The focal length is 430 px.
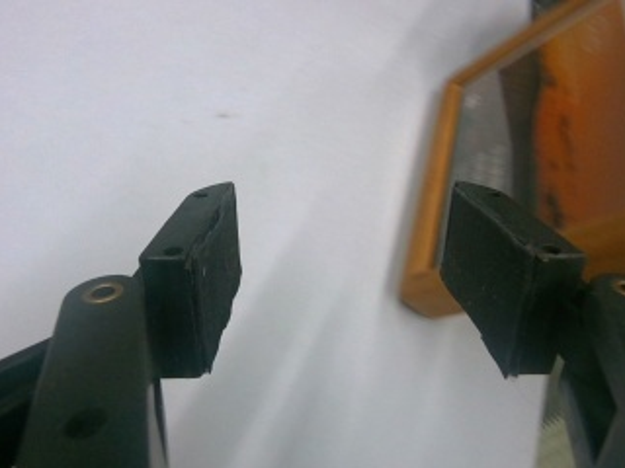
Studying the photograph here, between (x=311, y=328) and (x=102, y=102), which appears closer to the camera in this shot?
(x=311, y=328)

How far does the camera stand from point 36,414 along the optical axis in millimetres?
50

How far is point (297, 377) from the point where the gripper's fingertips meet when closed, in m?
0.088

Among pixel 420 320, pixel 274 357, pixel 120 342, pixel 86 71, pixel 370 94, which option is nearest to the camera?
pixel 120 342

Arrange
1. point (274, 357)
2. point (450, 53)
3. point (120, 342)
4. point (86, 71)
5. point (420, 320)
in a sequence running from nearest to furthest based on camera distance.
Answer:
1. point (120, 342)
2. point (274, 357)
3. point (420, 320)
4. point (86, 71)
5. point (450, 53)

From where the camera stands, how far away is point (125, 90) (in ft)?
0.734

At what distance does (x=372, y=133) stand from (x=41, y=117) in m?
0.174

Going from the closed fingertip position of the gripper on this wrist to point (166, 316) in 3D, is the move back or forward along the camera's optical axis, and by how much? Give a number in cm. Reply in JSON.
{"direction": "back", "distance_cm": 3.0}

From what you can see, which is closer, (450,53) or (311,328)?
(311,328)

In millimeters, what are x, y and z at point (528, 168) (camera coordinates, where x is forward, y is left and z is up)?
(192, -99, 30)

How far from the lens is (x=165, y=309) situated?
77 mm

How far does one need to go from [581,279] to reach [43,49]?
0.264 metres

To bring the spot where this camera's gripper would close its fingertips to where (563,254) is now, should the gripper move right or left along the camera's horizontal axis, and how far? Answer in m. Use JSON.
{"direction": "right", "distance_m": 0.040}

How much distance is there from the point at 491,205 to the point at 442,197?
0.132m

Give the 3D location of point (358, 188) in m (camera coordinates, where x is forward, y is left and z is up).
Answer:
(0.231, -0.025, 0.025)

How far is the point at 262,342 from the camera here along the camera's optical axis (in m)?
0.173

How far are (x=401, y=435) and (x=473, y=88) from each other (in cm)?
21.3

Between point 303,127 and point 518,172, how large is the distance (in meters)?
0.116

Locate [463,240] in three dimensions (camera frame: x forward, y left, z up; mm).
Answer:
(101, -36, -2)

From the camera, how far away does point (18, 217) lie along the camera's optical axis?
0.173 meters

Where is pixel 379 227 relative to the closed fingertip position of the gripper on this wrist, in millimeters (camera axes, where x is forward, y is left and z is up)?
(112, -29, -1)

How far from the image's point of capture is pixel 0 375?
0.064 m

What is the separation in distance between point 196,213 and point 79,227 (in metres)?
0.114

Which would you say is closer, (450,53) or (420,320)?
(420,320)

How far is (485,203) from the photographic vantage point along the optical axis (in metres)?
0.096

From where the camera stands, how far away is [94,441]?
0.047 meters

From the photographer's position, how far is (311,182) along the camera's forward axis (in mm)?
224
